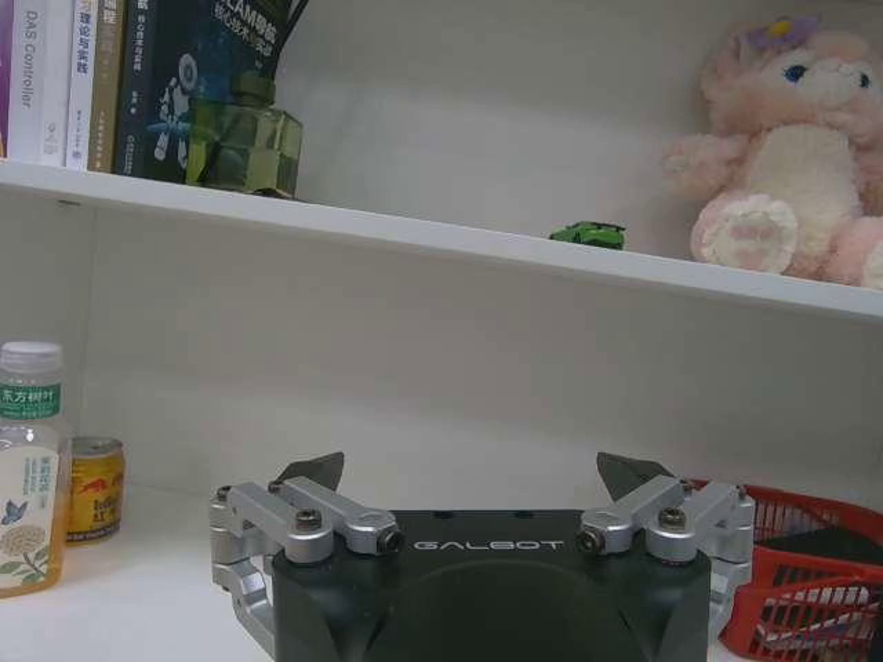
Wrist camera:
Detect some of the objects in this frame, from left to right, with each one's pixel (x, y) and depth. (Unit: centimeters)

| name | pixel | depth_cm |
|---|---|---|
| plastic tea bottle | [35, 440] | 37.6 |
| book | [40, 54] | 38.3 |
| book | [75, 127] | 38.1 |
| yellow drink can | [98, 464] | 45.5 |
| book | [105, 46] | 37.4 |
| book | [177, 51] | 39.9 |
| green glass bottle | [250, 145] | 43.3 |
| green toy car | [609, 236] | 37.1 |
| pink plush toy | [788, 175] | 42.9 |
| red plastic basket | [795, 606] | 42.3 |

